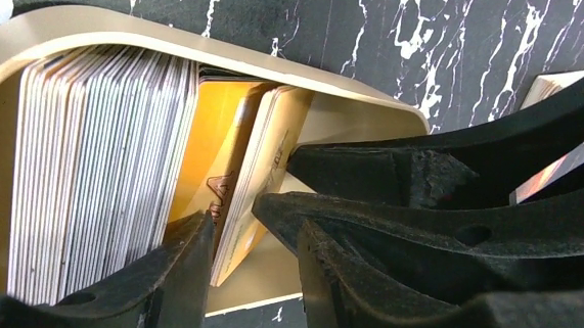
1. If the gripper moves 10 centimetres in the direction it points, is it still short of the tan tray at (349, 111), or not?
no
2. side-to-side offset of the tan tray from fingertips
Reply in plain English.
Compared with the fingertips, the tan tray sits off to the side by 4.3 centimetres to the right.
